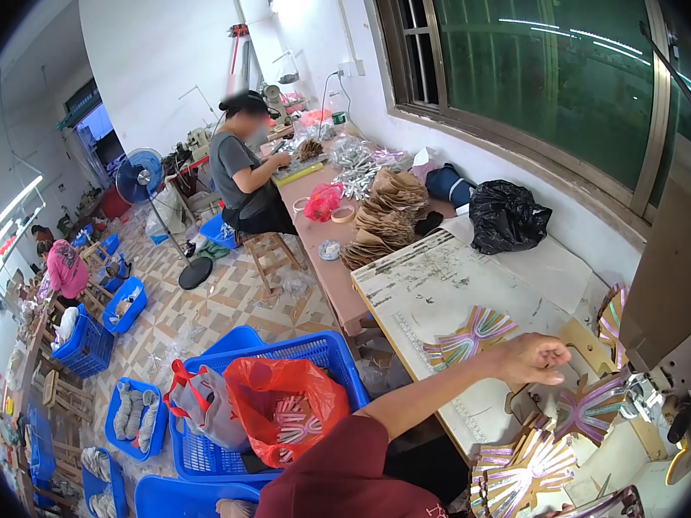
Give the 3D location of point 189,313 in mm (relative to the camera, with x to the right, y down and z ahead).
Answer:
(-1164, 404, 1701)

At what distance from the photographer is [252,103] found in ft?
3.55

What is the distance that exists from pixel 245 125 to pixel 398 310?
3.802ft

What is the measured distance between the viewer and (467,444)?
0.31 metres

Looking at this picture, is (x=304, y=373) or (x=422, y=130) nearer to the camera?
(x=304, y=373)

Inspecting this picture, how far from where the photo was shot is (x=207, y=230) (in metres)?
2.26

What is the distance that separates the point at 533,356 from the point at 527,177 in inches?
21.40

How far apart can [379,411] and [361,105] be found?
4.838 ft

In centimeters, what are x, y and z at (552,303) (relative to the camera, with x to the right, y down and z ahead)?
(44.9, 9.4, 43.9)

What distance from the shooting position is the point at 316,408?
52.7 cm

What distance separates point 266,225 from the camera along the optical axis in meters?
1.36

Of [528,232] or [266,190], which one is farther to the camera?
[266,190]

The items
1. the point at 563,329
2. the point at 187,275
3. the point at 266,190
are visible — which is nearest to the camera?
the point at 563,329

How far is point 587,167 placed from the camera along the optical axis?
0.42 metres

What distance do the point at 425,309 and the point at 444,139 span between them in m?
0.68

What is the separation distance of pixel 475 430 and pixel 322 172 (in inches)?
50.07

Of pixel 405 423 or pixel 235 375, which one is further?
pixel 235 375

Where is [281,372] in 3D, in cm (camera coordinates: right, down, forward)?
(-15.5, 27.4, 58.6)

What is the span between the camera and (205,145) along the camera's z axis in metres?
2.04

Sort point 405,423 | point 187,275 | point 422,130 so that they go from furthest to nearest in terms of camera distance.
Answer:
point 187,275 → point 422,130 → point 405,423

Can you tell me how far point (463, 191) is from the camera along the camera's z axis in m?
0.79

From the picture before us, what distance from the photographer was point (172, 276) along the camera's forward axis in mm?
2102

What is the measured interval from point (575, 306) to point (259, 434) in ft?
2.70
